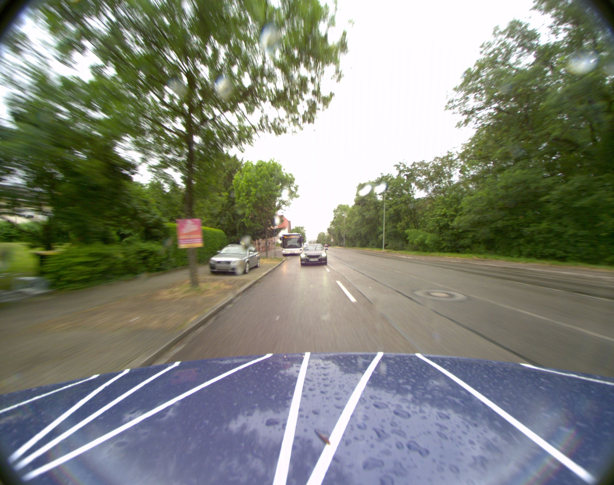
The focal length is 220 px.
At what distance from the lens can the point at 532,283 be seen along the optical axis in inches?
370

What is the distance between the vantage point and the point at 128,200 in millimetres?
7770

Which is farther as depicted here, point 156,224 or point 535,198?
point 535,198

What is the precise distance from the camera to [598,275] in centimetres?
1158

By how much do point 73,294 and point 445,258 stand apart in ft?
87.9

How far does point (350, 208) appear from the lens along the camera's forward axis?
7816cm

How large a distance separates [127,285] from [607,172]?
30131mm

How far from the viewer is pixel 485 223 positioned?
757 inches

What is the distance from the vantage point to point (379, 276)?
33.9 ft

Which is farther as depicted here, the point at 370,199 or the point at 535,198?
the point at 370,199

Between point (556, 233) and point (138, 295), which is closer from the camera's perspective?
point (138, 295)

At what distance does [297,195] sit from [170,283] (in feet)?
44.0

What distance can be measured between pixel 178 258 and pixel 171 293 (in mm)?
5179

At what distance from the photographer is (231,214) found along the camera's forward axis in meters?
19.3

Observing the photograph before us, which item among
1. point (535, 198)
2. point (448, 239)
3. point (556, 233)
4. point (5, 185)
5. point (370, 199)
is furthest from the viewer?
point (370, 199)

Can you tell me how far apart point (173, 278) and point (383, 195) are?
35036mm

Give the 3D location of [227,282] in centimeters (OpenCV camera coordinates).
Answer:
(-328, 153, 873)

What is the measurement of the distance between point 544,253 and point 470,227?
5.51 m

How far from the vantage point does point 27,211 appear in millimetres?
6657

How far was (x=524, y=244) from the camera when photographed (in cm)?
1718

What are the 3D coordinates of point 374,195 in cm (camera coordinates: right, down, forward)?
(1300, -970, 4206)

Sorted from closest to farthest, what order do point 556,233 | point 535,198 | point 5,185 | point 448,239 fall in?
point 5,185 → point 556,233 → point 535,198 → point 448,239

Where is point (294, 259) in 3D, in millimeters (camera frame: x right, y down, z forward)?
(-1478, 1486, 22598)
